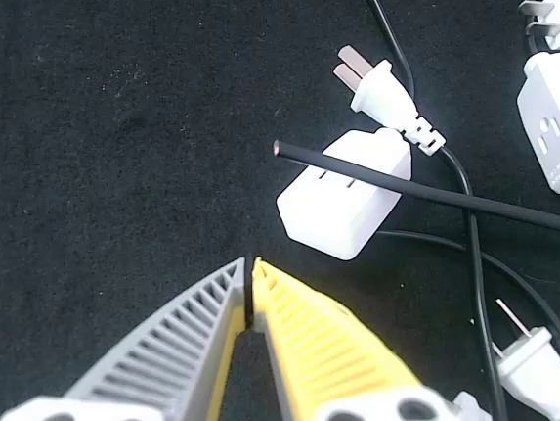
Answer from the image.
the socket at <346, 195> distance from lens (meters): 0.150
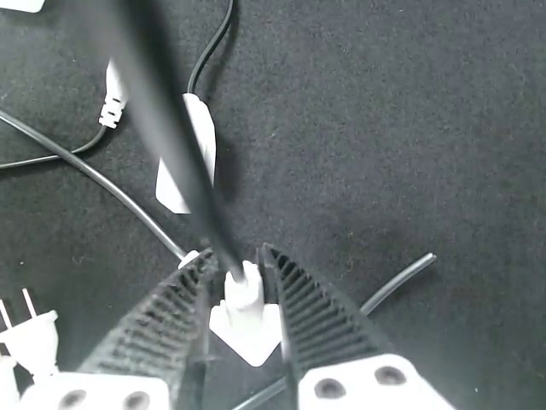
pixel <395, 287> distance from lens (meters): 0.178
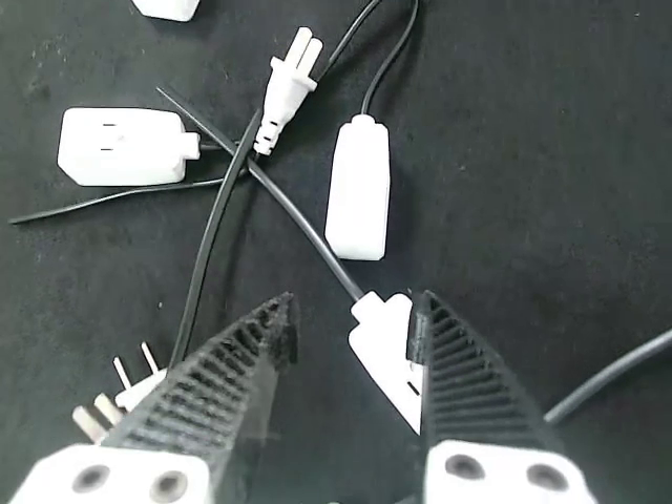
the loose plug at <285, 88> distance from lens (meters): 0.203
